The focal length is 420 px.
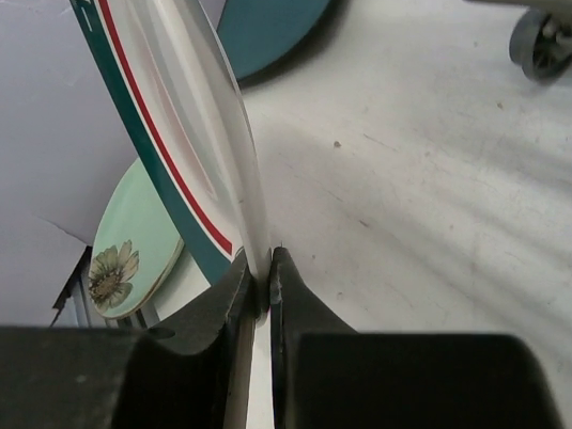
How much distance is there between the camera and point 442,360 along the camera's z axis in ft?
0.11

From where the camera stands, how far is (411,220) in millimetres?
225

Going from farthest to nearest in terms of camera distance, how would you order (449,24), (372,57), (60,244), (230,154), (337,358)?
(60,244)
(372,57)
(449,24)
(230,154)
(337,358)

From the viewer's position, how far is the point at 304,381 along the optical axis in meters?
0.03

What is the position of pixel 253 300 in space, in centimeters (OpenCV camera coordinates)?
(-0.7, 2.0, 9.6)

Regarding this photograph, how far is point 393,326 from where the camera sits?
210 mm

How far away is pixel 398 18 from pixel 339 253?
0.553ft

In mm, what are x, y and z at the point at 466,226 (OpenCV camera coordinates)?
(87, 6, 202)

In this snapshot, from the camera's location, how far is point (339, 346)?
34mm

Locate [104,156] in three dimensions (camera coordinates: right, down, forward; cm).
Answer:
(-21.6, -6.9, 49.2)

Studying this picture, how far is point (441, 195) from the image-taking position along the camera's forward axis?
0.22 m

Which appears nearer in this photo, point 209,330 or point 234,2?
point 209,330

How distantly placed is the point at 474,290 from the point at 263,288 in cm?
12.5

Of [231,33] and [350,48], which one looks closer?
[350,48]

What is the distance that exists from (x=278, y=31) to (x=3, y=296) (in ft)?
1.47

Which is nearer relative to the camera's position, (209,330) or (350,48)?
(209,330)

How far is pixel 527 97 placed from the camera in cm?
20.2

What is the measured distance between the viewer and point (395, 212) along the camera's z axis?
233mm

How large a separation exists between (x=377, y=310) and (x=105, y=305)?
0.959 ft

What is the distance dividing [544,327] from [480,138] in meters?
0.10

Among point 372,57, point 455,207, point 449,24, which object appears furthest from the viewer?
point 372,57

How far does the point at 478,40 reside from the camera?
0.23 meters

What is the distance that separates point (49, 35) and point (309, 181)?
0.33 meters
